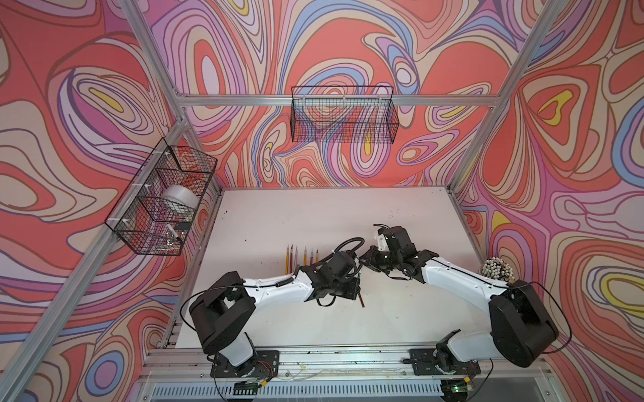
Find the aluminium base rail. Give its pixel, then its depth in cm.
(368, 370), 74.1 cm
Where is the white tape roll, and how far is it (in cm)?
(178, 197), 75.7 cm
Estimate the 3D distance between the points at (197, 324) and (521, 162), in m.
1.042
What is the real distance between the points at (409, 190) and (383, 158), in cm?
22.6
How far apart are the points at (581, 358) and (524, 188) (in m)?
0.494
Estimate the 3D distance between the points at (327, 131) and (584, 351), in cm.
104.9
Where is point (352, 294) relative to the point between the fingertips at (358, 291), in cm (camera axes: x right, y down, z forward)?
-3.2, -2.2, -9.9
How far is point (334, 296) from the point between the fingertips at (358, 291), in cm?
12.9
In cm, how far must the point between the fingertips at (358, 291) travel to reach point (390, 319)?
15.0
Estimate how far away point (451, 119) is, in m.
1.004
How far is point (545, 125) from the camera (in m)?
0.740
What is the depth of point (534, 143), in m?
0.780
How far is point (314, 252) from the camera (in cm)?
99.4
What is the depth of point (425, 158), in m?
1.145
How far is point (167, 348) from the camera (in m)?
0.800
